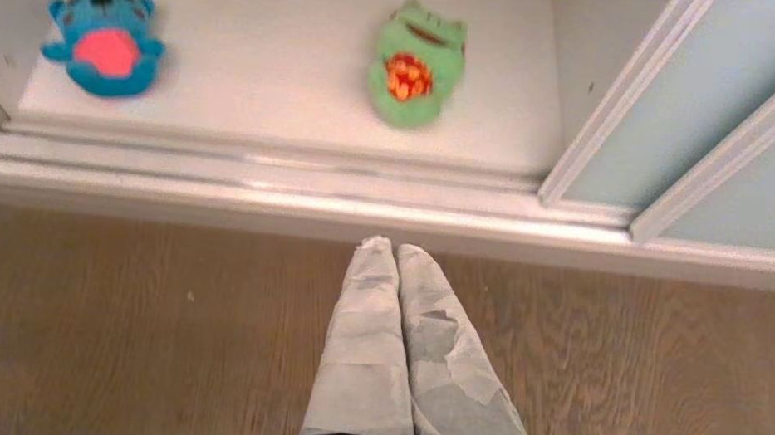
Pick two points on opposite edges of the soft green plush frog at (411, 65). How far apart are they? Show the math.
Actual size ≈ 11.9 cm
Edges: (377, 49), (454, 85)
Size in pixels = √((454 − 377)² + (85 − 49)²) = 85 px
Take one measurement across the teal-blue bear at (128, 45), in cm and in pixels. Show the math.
Actual size ≈ 13.5 cm
Edges: (62, 34), (165, 52)
Size in pixels = √((165 − 62)² + (52 − 34)²) = 105 px
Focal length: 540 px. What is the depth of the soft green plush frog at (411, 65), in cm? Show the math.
Distance = focal length × actual size ÷ size in pixels = 540 × 11.9 ÷ 85 = 75.6 cm
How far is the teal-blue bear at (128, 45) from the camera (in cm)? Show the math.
Distance = focal length × actual size ÷ size in pixels = 540 × 13.5 ÷ 105 = 69.4 cm
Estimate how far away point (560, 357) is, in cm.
74.2
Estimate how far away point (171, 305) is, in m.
0.740
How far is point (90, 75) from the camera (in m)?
0.699
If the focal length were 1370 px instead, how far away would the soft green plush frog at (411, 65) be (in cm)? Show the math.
Distance = focal length × actual size ÷ size in pixels = 1370 × 11.9 ÷ 85 = 191.8 cm
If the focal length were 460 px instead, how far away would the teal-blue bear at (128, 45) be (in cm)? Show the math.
Distance = focal length × actual size ÷ size in pixels = 460 × 13.5 ÷ 105 = 59.1 cm
